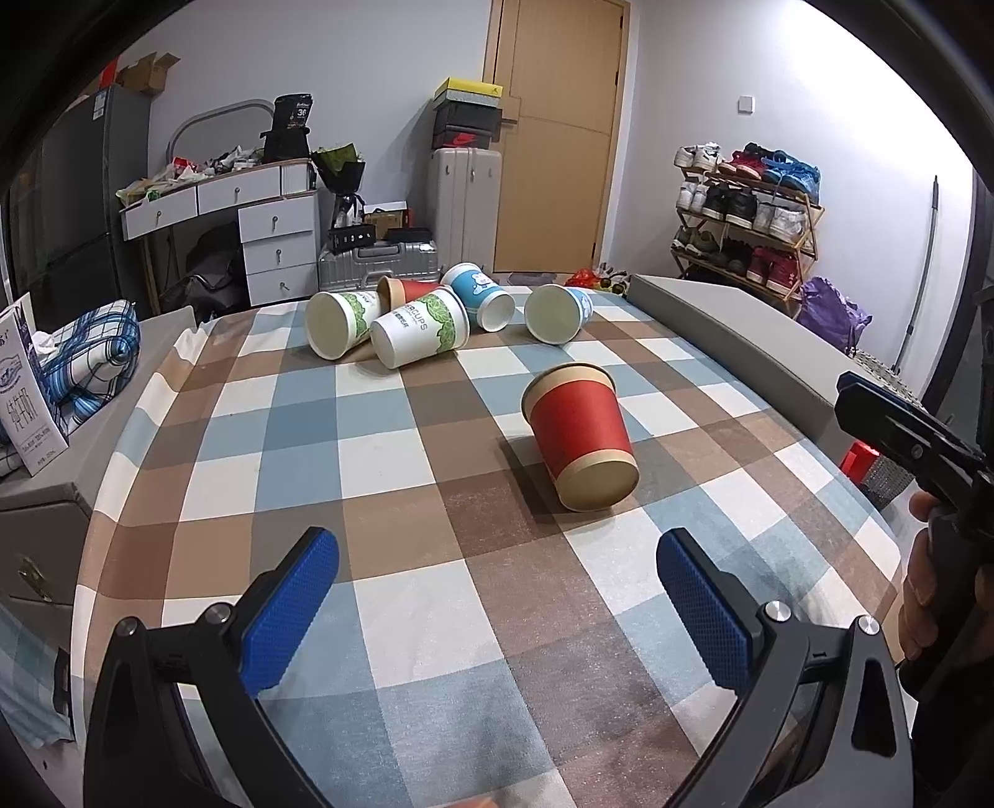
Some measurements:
Q1. How wide is the red paper cup where the fingers would close on it?
A1. 5.7 centimeters.

Q2. how long is the thing, the red paper cup
A2. 9.8 centimeters.

Q3. Measure the straight-line distance from the checked tablecloth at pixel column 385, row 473 to the red paper cup at pixel column 579, row 436.
A3. 13.0 centimeters.

